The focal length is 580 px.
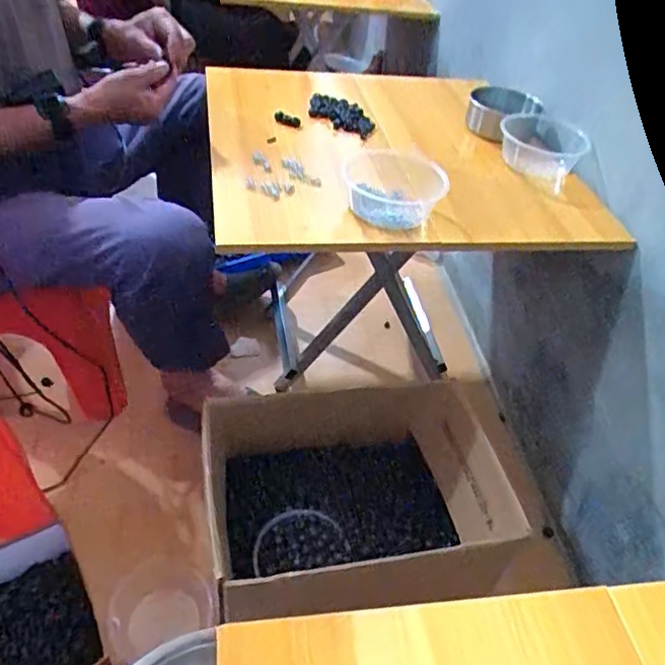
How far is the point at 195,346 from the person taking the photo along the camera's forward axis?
3.394 feet

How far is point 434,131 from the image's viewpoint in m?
1.395

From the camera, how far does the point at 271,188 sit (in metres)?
0.871

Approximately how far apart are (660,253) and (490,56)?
119.0cm

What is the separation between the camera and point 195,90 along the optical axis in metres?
1.299

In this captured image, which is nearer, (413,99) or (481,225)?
(481,225)

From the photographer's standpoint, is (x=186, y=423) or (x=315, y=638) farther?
(x=186, y=423)

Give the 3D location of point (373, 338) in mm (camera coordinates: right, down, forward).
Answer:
(102, 14, 1444)

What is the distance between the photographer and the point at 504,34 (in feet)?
5.405

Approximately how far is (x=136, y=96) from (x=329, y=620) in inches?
33.25

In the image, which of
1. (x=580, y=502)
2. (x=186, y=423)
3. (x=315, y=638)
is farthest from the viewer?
(x=186, y=423)

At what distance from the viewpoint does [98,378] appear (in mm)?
1076

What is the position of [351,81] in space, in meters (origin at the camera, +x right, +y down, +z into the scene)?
(0.039, -0.517, 1.202)

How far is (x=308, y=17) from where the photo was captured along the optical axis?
2.005 m

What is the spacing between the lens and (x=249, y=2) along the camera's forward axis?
166.5cm

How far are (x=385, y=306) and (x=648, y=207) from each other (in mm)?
652

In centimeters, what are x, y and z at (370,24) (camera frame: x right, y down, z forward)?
(12.3, -99.4, 188.6)

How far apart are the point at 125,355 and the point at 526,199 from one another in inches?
29.55

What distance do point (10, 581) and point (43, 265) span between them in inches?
19.14

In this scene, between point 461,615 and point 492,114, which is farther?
point 492,114

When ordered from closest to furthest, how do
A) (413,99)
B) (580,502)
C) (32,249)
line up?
1. (32,249)
2. (580,502)
3. (413,99)

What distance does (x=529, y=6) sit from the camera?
5.119ft

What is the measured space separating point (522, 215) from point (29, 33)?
810 mm
